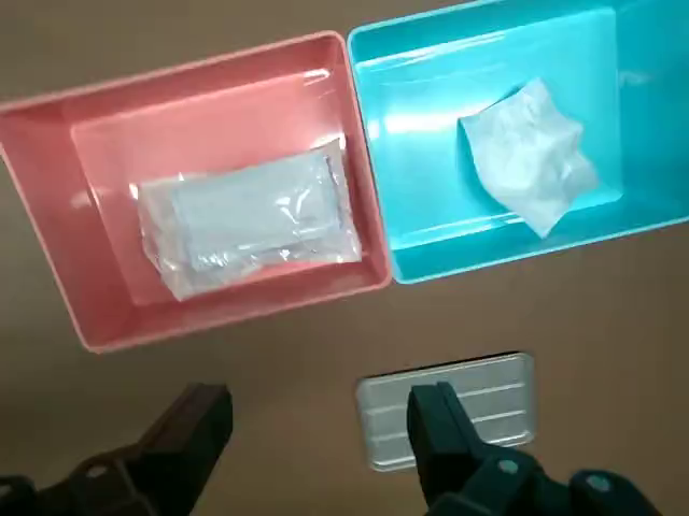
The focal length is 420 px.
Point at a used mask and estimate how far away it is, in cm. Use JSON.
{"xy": [529, 155], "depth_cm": 47.3}
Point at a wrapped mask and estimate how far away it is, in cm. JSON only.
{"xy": [248, 221], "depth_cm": 46.3}
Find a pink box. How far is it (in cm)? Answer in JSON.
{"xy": [233, 312], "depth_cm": 43.5}
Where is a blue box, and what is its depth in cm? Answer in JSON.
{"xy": [495, 245], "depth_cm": 46.7}
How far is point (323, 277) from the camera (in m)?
0.47
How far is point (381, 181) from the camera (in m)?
0.50
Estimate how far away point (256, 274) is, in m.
0.51
